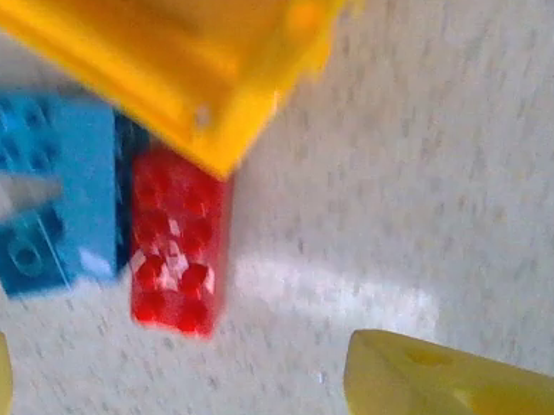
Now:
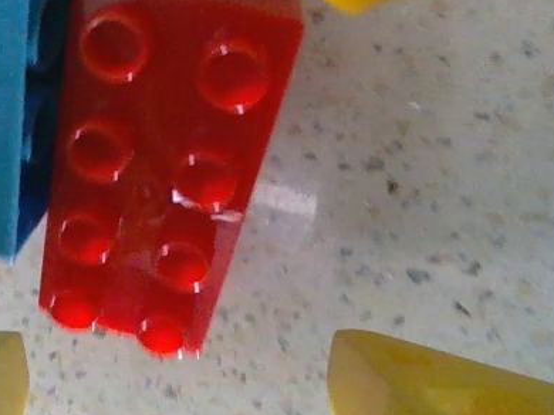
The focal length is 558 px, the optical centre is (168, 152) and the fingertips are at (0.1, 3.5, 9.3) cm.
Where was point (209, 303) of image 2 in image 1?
[211, 308]
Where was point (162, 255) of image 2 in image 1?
[181, 282]
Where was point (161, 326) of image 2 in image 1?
[185, 319]
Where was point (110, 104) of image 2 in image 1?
[150, 215]
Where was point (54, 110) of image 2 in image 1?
[130, 220]
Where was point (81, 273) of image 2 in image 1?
[147, 295]
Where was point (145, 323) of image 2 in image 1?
[179, 319]
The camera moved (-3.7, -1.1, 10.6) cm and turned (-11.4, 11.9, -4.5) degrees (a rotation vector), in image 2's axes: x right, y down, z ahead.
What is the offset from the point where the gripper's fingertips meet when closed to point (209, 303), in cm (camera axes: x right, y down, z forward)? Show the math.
Same point in image 1: (211, 308)
Lens distortion: small
Without the rotation = (211, 308) rotated by (11.4, -11.9, 4.5) degrees = (87, 192)
Disparity in x = 87 - 209 = -122 px
Pixels from centre = 87 - 168 = -81 px
Depth = (focal length × move right - pixels from centre × move ahead) / disparity = (558 × (-3.7) - (-81) × 10.6) / (-122) = (-2064.6 - (-858.6)) / (-122) = -1206 / (-122) = 9.9 cm
Right of the camera = (x - centre x) × depth / focal length = (209 - 168) × 9.9 / 558 = 0.7 cm
Down from the camera = (y - centre y) × depth / focal length = (303 - 152) × 9.9 / 558 = 2.7 cm
From the fingertips = (right, down, depth) - fingertips = (0.7, 2.7, 9.9) - (0.1, 3.5, 9.3) = (0.6, -0.8, 0.6) cm
If I closed now, would that point be between the fingertips? maybe
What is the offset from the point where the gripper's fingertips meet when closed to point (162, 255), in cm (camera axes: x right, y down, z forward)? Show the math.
Same point in image 1: (181, 282)
Lens distortion: small
Without the rotation = (181, 282) rotated by (11.4, -11.9, 4.5) degrees = (59, 166)
Disparity in x = 59 - 162 = -103 px
Pixels from centre = 59 - 168 = -109 px
Depth = (focal length × move right - pixels from centre × move ahead) / disparity = (558 × (-3.7) - (-109) × 10.6) / (-103) = (-2064.6 - (-1155.4)) / (-103) = -909.2 / (-103) = 8.8 cm
Right of the camera = (x - centre x) × depth / focal length = (162 - 168) × 8.8 / 558 = -0.1 cm
Down from the camera = (y - centre y) × depth / focal length = (255 - 152) × 8.8 / 558 = 1.6 cm
From the fingertips = (right, down, depth) - fingertips = (-0.1, 1.6, 8.8) - (0.1, 3.5, 9.3) = (-0.2, -1.9, -0.5) cm
If I closed now, would that point be between the fingertips? no
